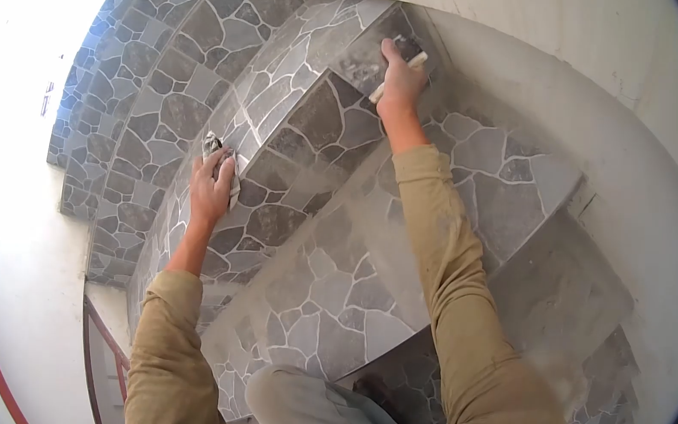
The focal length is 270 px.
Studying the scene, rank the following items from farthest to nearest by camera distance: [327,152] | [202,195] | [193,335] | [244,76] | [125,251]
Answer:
1. [125,251]
2. [244,76]
3. [327,152]
4. [202,195]
5. [193,335]

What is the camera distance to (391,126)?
0.365 meters

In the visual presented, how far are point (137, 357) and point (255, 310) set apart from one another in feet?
1.466

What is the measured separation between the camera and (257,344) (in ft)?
2.042

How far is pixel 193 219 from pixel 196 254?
7.4cm

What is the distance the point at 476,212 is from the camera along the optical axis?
39.9 cm

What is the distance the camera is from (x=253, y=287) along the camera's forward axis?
2.217ft

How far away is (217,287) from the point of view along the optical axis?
629mm

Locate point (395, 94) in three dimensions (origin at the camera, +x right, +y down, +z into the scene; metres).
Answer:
(0.082, -0.165, 0.342)

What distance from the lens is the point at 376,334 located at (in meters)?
0.444

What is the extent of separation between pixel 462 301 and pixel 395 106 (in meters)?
0.269

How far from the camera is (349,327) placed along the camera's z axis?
48.0cm

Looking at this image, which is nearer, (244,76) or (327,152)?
(327,152)

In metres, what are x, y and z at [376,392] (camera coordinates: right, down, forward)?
(0.102, 0.468, 0.570)

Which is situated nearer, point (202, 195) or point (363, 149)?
point (202, 195)

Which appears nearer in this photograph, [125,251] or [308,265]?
[308,265]

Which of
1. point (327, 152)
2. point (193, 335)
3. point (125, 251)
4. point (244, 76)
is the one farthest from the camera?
point (125, 251)

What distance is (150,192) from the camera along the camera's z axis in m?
0.685

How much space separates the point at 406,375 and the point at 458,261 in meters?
0.463

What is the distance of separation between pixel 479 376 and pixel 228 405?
0.802 metres

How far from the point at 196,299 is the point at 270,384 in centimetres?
17.9

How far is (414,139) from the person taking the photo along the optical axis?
340 mm

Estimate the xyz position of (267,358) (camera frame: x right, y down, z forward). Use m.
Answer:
(-0.179, 0.378, 0.586)
